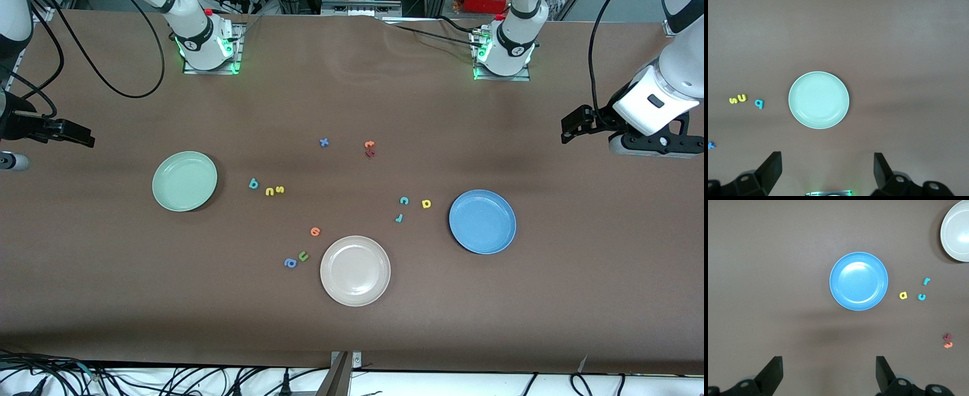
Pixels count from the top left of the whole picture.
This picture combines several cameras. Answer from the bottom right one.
Operator: Could you tell me the side and height adjustment to line the gripper up with the blue plate seen at <858, 281>? [cm] Number only. Positive means right and up.
Robot: (7.4, 9.3)
Operator: Please estimate how far the blue plate seen at <858, 281> lies ahead of the gripper tips along its pointing axis. [cm] Number only.
Robot: 39.4
